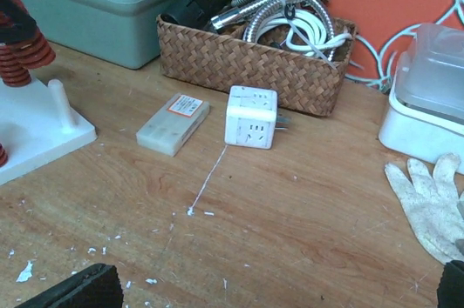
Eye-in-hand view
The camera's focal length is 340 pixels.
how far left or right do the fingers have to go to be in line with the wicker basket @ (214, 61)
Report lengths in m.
0.092 meters to the left
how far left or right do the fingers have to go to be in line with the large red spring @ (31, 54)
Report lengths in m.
0.213 meters to the left
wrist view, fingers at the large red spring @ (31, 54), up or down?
up
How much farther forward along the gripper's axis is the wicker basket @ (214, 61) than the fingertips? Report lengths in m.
0.396 meters
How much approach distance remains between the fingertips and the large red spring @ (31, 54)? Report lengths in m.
0.221 meters
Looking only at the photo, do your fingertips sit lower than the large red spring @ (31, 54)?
yes
